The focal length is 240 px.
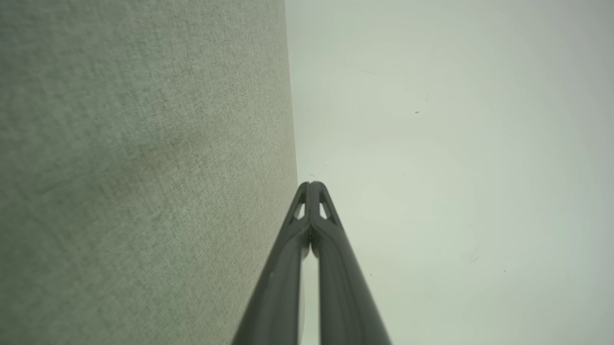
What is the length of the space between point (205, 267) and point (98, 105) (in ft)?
0.33

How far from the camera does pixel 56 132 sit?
6.4cm

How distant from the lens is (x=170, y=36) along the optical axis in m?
0.10

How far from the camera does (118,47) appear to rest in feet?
0.27

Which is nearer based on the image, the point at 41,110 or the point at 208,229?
the point at 41,110

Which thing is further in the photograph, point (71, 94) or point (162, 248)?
point (162, 248)

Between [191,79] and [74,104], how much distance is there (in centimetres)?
5.6

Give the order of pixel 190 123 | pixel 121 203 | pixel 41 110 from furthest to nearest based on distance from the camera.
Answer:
pixel 190 123, pixel 121 203, pixel 41 110

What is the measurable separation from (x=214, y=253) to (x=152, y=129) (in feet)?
0.28

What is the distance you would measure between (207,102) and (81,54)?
0.06 meters

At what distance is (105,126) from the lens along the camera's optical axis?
3.02 inches

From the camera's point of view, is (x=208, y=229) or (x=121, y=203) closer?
(x=121, y=203)

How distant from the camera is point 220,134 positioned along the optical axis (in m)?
0.15

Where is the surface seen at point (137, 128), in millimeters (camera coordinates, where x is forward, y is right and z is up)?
(89, -62, 14)

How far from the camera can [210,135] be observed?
0.446 feet

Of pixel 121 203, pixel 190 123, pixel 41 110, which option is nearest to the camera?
pixel 41 110

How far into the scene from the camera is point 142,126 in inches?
3.57

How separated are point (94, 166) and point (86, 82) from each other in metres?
0.03

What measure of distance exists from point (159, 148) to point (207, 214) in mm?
55

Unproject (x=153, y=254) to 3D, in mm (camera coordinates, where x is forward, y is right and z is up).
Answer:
(100, -63, -37)

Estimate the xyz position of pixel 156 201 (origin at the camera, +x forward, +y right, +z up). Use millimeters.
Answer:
(99, -62, -15)

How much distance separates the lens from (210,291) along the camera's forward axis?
0.474 feet

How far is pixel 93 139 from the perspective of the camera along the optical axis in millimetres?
73
